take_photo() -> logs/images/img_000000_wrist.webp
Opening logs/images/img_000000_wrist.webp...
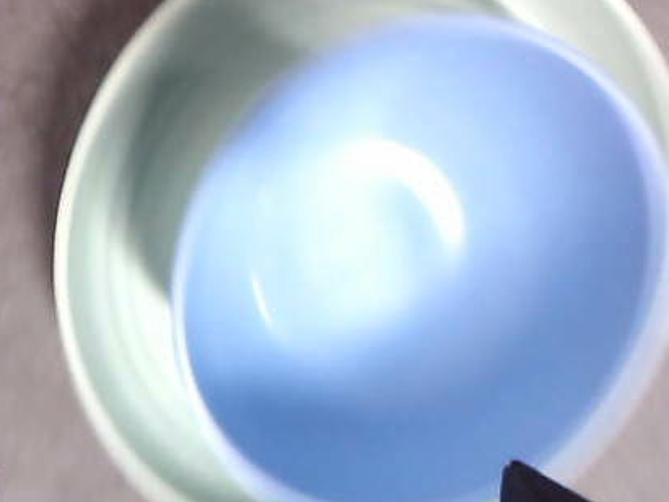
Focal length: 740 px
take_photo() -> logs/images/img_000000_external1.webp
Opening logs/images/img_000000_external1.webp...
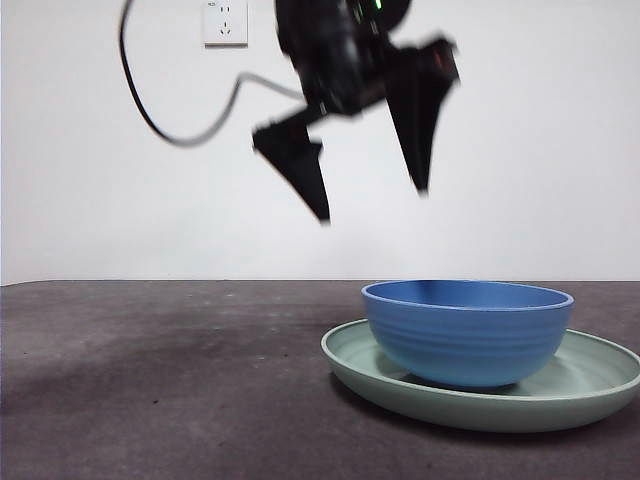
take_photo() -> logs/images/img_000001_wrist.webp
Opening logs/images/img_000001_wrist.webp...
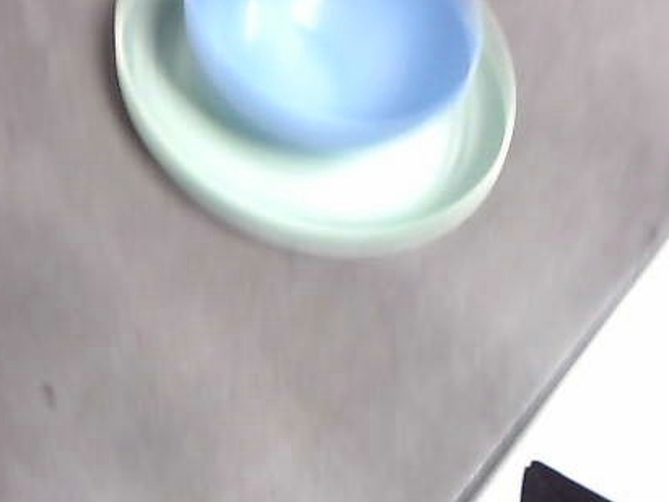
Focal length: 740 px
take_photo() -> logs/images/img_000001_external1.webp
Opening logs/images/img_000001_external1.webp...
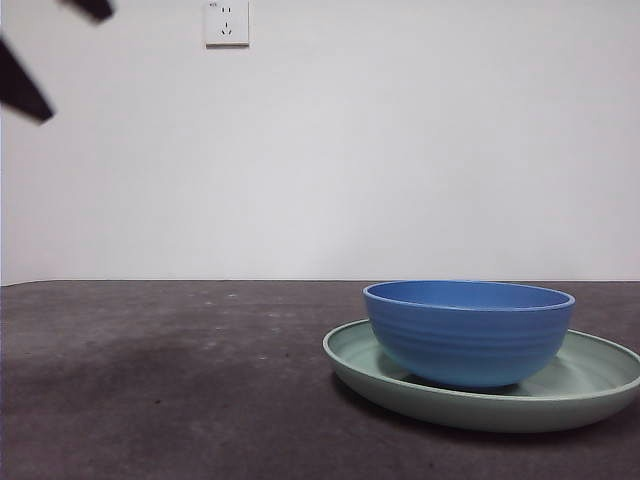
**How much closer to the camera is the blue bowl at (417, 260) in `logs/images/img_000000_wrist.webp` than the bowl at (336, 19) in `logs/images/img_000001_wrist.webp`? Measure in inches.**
5.6 in

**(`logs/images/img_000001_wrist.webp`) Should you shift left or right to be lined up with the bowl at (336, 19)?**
right

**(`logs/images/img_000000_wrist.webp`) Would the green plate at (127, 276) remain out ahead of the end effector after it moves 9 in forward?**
no

